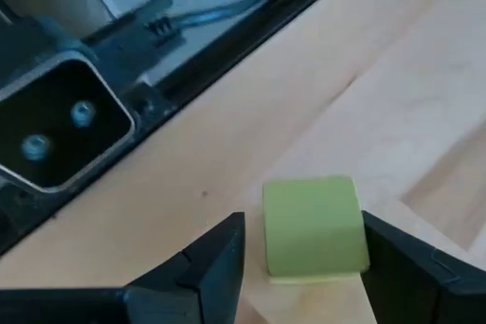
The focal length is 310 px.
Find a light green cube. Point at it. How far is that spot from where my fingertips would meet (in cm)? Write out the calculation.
Where the fingertips would meet: at (303, 224), depth ≈ 10.9 cm
Light green cube: at (314, 227), depth ≈ 9.4 cm
Forward = object depth - fingertip depth = 9.4 - 10.9 = -1.5 cm
Right of the fingertips ≈ 0.2 cm
Down from the fingertips ≈ -0.1 cm
Distance = sqrt(forward^2 + right^2 + down^2) = sqrt((-1.5)^2 + 0.2^2 + (-0.1)^2) = 1.5 cm
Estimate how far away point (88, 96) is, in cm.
10.4
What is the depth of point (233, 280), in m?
0.08
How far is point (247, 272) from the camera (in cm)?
11.7
